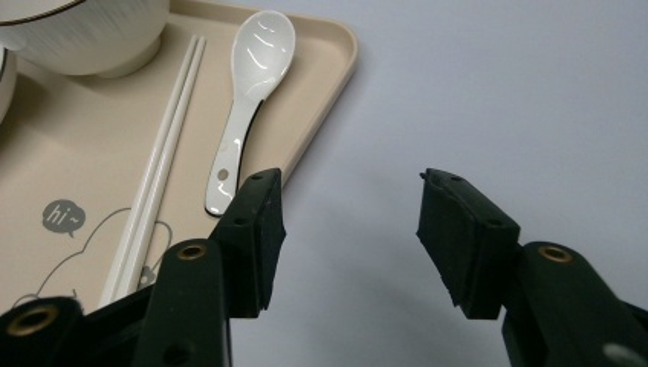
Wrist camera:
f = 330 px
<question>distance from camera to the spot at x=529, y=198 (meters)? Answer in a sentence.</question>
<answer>From the lens, the spot at x=529, y=198 is about 0.150 m away.</answer>
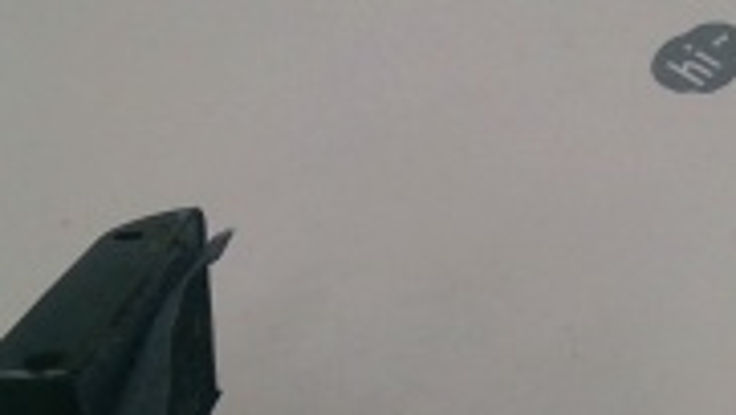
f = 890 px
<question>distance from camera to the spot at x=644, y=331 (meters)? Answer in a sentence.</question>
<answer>From the lens, the spot at x=644, y=331 is about 0.172 m away.</answer>
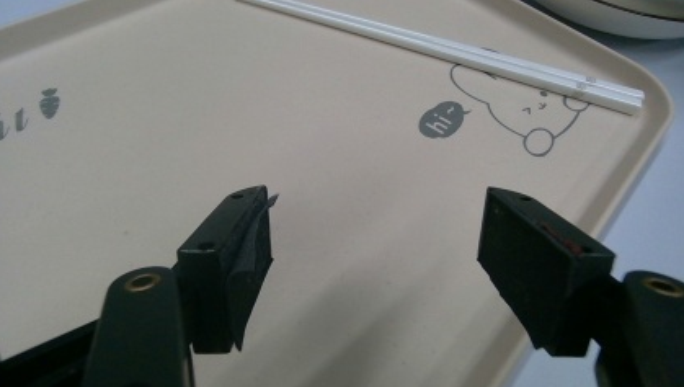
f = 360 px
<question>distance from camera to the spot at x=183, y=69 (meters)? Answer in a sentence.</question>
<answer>From the lens, the spot at x=183, y=69 is about 0.189 m away.</answer>
